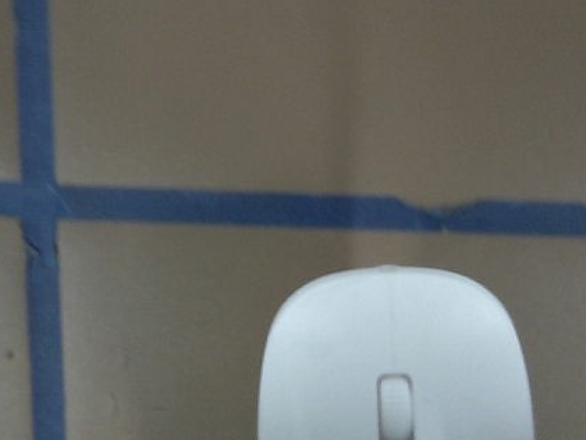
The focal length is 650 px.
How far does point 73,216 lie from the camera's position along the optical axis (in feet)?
0.658

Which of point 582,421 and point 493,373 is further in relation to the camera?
point 582,421

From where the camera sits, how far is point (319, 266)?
0.653 ft

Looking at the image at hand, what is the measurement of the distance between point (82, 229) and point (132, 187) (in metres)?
0.020

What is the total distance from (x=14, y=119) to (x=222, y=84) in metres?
0.063

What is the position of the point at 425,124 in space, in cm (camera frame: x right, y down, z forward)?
(4.0, -2.9, 19.3)

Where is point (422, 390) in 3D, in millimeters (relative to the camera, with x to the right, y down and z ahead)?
(28, 36, 135)

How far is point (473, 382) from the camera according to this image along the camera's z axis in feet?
0.444

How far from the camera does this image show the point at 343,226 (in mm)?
197

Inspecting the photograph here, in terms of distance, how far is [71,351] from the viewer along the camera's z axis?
8.02 inches

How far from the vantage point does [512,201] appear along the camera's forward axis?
0.636ft

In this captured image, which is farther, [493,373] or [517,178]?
[517,178]

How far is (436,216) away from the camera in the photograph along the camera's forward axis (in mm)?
195

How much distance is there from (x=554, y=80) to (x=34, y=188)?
6.28 inches

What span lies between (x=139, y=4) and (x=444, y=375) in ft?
0.441

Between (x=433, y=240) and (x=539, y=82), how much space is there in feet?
0.186

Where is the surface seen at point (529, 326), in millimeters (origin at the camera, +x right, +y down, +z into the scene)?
(74, 33, 196)

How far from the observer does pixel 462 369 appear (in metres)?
0.136

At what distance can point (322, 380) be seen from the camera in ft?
0.449

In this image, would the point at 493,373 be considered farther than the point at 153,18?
No

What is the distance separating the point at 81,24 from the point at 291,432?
13.1 cm
